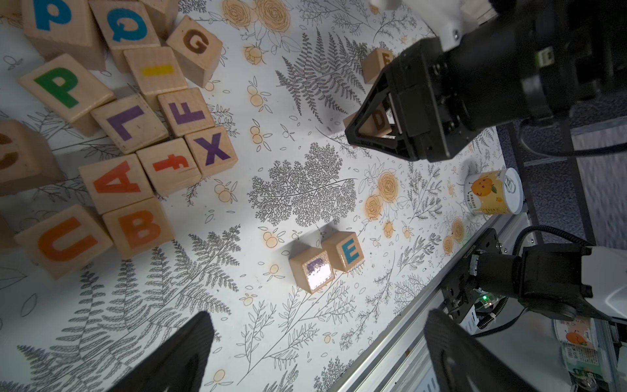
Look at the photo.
**Question for the scene: gripper goes 0.6 m ahead in its facing direction — is the can at x=493, y=192 still beyond it? Yes or no?**
no

**what sideways move puts the gripper in line with the can at x=493, y=192, in meters?**
right by 0.303 m

